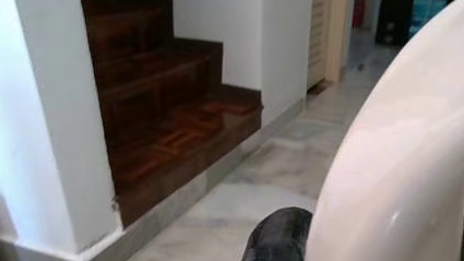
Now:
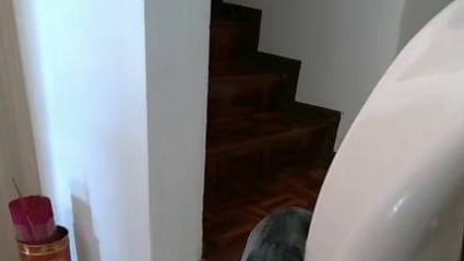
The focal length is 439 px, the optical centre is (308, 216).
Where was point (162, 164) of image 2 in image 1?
[56, 109]
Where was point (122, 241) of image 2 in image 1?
[32, 193]
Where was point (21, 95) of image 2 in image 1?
out of view
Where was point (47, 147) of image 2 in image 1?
out of view
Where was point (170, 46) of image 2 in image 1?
out of view
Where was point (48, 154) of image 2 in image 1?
out of view
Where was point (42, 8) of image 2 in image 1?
out of view
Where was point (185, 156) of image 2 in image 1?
[77, 99]
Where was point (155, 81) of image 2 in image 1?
[30, 26]
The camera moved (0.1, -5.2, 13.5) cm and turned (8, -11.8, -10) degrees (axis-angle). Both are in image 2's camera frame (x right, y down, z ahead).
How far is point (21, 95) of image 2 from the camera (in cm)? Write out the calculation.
Match in image 1: out of view, so can't triangulate
Estimated depth ≈ 97.6 cm
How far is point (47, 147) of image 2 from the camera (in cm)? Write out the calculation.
Match in image 1: out of view, so can't triangulate
Estimated depth ≈ 101.0 cm
